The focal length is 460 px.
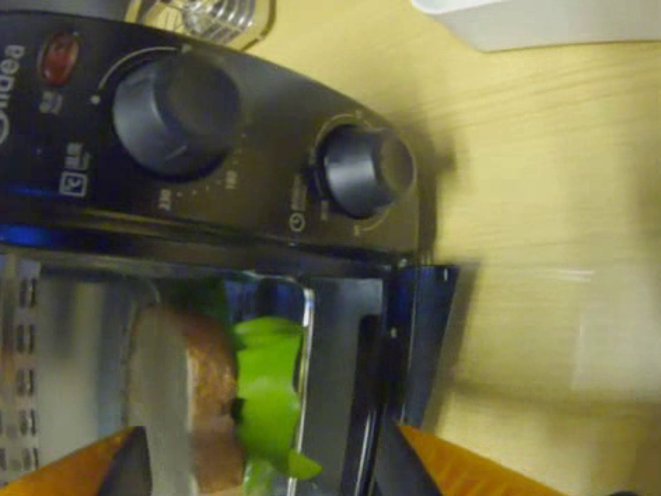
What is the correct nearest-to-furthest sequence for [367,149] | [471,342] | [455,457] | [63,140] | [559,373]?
[63,140], [455,457], [367,149], [559,373], [471,342]

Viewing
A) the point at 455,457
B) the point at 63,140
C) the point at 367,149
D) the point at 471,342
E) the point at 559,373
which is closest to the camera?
the point at 63,140

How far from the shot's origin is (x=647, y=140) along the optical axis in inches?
5.96

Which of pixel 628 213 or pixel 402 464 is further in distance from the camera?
pixel 628 213

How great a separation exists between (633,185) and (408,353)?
12.2 centimetres

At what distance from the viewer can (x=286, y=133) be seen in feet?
0.459

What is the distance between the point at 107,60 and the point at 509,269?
0.176 metres

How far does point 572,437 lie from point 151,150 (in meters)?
0.195

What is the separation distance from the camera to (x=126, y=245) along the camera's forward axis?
11.0 centimetres

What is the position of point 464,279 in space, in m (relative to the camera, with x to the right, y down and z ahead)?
(0.062, 0.016, 0.204)

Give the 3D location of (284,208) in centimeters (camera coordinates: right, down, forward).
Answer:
(-1.4, -1.4, 13.8)

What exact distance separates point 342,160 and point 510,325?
0.109 m

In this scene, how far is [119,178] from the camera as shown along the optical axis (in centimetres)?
10.3

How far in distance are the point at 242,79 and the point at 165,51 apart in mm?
26

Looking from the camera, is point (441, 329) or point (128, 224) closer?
point (128, 224)

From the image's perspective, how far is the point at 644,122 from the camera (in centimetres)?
15.2

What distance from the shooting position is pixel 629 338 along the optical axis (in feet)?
0.493

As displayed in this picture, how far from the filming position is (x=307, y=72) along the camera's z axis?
302 millimetres

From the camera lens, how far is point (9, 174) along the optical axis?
0.084m

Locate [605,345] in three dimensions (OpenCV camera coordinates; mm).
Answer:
(112, 43, 157)

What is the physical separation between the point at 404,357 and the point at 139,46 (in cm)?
15.7

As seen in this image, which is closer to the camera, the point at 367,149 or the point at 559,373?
the point at 367,149

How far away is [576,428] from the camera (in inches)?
6.20
